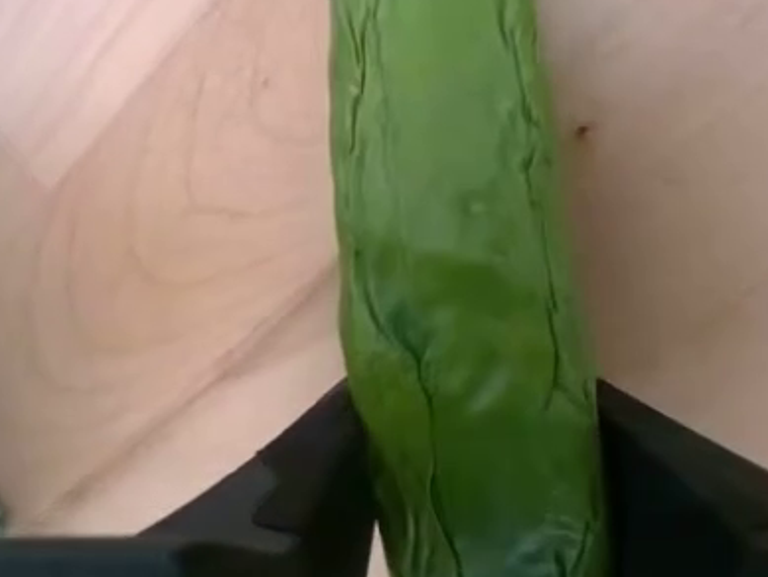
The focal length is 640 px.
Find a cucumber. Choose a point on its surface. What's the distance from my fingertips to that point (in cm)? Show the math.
Where the fingertips would meet: at (474, 410), depth: about 11.0 cm
Cucumber: at (460, 325), depth: about 7.9 cm
Ahead = object depth - fingertip depth = 7.9 - 11.0 = -3.1 cm
Right of the fingertips: about -0.5 cm
Down from the fingertips: about -1.6 cm
Total distance = sqrt(ahead^2 + right^2 + down^2) = sqrt((-3.1)^2 + (-0.5)^2 + (-1.6)^2) = 3.5 cm
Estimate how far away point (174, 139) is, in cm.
11.5
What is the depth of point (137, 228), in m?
0.121
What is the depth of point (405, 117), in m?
0.078
